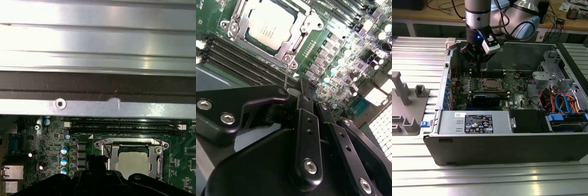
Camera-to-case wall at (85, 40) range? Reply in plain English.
That's 9.5 inches.
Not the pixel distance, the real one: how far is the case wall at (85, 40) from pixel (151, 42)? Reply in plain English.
Estimated: 3.9 inches.
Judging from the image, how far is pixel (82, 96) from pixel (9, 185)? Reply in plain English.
It comes to 7.1 inches.
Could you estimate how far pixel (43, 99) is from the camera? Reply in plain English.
It's 2.6 inches away.
